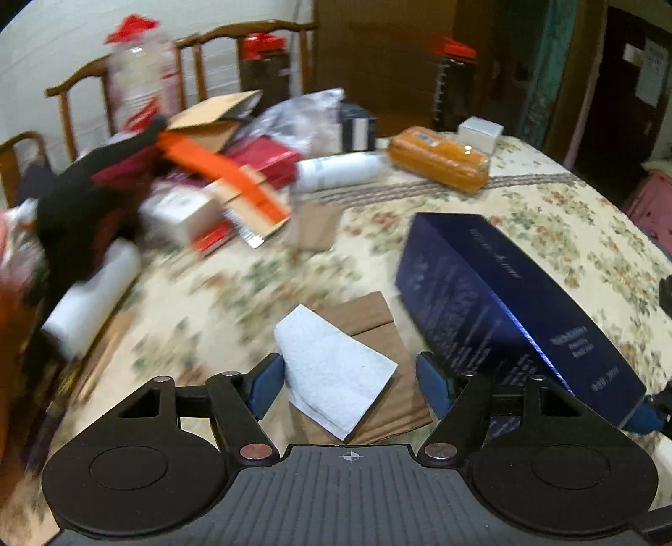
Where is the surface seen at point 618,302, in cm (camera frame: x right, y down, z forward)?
(27.8, 1.8, 23.5)

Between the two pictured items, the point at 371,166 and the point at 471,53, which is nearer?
the point at 371,166

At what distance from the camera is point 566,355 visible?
11.0cm

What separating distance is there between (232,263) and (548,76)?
3.968 feet

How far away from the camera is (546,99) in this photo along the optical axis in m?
0.836

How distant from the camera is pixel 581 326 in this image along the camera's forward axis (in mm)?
120

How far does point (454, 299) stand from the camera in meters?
0.161

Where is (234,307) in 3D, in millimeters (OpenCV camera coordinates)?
(-85, 17, 222)

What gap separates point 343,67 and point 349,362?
4.346 feet

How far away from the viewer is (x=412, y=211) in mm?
309

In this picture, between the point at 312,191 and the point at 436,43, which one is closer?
the point at 312,191

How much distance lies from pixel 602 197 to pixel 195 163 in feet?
1.943

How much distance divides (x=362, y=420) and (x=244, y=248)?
188mm

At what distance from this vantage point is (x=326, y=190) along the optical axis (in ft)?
1.072

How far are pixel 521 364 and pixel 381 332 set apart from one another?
7.6cm

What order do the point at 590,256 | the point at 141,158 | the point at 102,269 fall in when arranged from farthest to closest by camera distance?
the point at 590,256 → the point at 141,158 → the point at 102,269

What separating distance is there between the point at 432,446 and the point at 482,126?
0.527 metres

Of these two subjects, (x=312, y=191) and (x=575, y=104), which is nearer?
(x=312, y=191)

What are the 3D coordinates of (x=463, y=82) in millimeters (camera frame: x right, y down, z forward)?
(198, -349, 436)

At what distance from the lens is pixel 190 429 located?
15.0 cm

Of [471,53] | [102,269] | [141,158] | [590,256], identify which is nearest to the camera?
[102,269]

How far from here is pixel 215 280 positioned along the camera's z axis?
0.239 metres

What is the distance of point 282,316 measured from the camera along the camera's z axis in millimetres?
218
